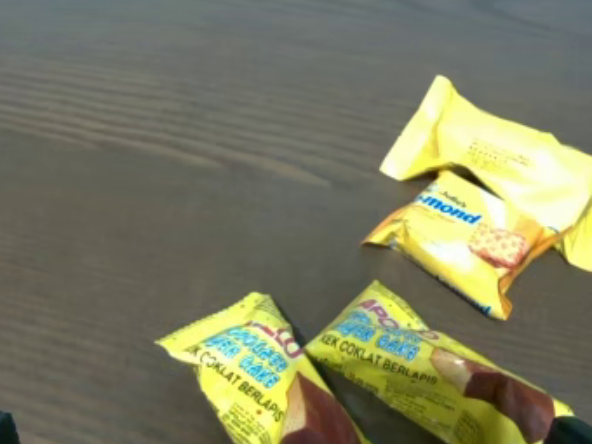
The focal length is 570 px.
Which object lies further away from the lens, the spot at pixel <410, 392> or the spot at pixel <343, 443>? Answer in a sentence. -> Comparing how far the spot at pixel <410, 392> and the spot at pixel <343, 443> are from the camera, the farther is the spot at pixel <410, 392>.
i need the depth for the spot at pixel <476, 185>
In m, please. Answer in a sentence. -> The spot at pixel <476, 185> appears at a camera distance of 0.302 m.
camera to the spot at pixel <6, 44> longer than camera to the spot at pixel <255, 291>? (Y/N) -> Y
